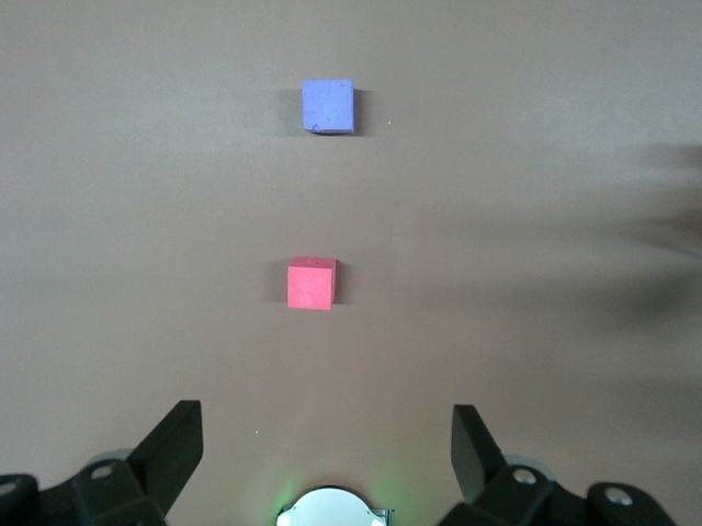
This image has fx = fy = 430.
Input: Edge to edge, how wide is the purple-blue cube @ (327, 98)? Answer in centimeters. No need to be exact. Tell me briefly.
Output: Edge to edge, the purple-blue cube @ (327, 98) spans 6 cm.
